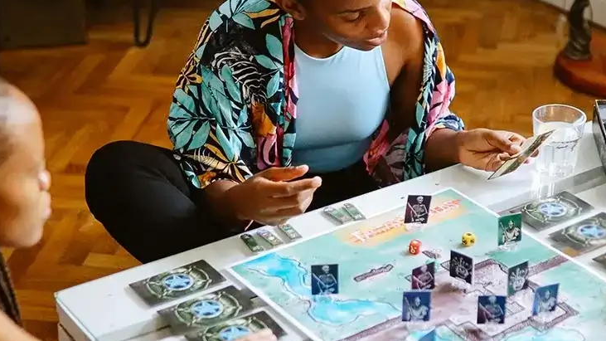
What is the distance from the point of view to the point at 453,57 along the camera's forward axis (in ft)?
11.6

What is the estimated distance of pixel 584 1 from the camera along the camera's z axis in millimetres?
3308

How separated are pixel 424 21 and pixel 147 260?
24.1 inches

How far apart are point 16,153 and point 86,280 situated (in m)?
1.34

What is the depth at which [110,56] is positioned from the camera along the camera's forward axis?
3561 millimetres

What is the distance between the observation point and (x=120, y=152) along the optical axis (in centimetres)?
204

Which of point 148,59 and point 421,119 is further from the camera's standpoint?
point 148,59

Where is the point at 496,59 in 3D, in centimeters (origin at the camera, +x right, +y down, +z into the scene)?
(58, -33, 352)

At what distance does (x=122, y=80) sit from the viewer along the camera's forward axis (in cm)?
340

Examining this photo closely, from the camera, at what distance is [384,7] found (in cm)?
179

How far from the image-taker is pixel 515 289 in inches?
58.1

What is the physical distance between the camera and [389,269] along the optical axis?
1.55m

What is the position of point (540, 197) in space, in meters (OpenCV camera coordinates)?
(0.35, 0.04, 1.73)

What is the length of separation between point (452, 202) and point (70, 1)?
7.09ft

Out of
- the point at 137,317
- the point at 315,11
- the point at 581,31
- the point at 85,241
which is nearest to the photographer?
the point at 137,317

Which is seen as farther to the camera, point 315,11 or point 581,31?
point 581,31

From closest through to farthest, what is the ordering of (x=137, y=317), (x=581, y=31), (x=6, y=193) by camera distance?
(x=6, y=193) → (x=137, y=317) → (x=581, y=31)

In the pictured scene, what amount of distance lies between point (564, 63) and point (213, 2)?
1234 mm

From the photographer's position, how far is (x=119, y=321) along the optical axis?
4.77 feet

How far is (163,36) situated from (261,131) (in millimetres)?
1805

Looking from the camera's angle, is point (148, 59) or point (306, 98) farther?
point (148, 59)

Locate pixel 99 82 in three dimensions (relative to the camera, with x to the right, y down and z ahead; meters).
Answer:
(-0.57, -0.25, 3.40)

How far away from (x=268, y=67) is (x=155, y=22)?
1.95m
